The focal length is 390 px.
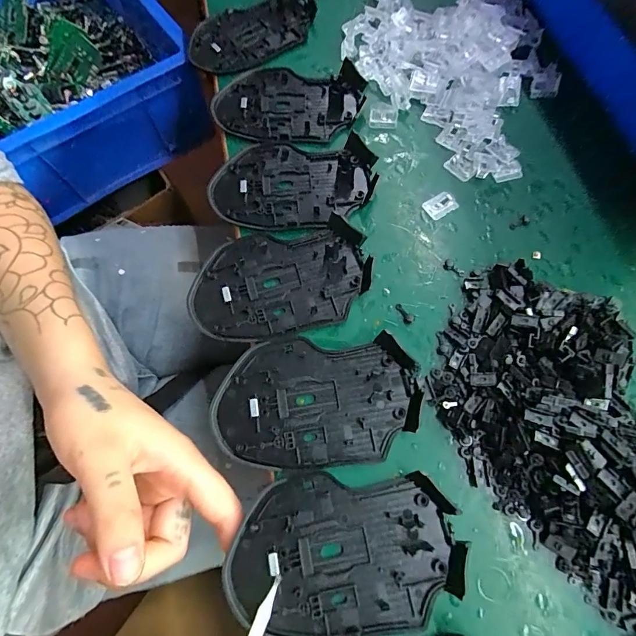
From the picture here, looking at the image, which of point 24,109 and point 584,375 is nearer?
point 584,375

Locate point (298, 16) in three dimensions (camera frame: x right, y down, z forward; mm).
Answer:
(-17, -262, 336)

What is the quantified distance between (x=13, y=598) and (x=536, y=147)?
504 mm

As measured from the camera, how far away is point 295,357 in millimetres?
233

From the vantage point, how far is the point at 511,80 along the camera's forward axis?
29.1 cm

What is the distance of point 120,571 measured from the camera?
0.554 ft

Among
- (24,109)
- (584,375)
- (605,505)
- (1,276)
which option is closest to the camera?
(605,505)

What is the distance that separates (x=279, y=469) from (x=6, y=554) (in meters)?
0.219

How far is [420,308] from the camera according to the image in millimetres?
243

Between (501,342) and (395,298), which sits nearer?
(501,342)

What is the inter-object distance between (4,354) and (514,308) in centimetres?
33.9

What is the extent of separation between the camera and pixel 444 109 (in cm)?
29.1

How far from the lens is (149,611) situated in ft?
1.160

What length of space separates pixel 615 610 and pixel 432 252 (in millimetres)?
206

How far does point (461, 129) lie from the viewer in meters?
0.285

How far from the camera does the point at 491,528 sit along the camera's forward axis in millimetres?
199

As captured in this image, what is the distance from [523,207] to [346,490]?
21.6 cm

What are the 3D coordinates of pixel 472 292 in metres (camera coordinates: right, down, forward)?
(0.096, -0.016, 0.241)

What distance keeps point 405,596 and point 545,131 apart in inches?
12.41

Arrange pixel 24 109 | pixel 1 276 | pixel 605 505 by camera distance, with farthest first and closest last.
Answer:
pixel 24 109
pixel 1 276
pixel 605 505

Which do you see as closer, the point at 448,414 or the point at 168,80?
the point at 448,414

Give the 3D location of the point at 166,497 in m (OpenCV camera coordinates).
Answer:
(-0.084, 0.099, 0.214)

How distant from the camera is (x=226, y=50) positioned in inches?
12.90
